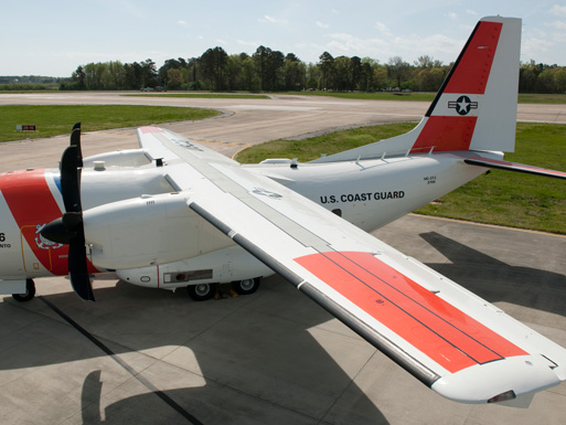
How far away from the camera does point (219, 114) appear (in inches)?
2457

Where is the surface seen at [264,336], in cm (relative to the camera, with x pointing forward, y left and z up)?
(1125, 47, -301)

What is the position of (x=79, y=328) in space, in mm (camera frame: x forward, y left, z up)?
(11331, 5118, -2920)

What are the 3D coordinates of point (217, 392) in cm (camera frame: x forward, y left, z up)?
(914, 130, -358)

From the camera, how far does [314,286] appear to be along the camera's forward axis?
6.67 meters

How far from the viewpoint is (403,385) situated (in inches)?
377

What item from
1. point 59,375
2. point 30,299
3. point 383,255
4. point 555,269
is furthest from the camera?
point 555,269

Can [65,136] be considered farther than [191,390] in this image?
Yes

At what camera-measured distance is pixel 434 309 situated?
6.37 metres

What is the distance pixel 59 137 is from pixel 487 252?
39077 millimetres

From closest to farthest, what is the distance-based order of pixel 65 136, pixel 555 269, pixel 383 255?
pixel 383 255
pixel 555 269
pixel 65 136

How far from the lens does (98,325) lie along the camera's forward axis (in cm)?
1151

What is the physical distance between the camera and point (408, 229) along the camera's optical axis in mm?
19655

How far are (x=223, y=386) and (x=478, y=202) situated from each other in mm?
17916

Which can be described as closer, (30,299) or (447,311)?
(447,311)

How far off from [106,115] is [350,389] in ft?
198

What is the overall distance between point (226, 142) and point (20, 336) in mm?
29542

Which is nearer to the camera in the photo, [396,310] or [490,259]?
[396,310]

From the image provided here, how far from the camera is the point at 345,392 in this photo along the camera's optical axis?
9.30m

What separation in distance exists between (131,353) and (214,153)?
9.25 meters

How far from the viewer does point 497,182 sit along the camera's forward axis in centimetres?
2679

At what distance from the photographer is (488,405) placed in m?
9.17

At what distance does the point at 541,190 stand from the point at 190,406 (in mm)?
22849
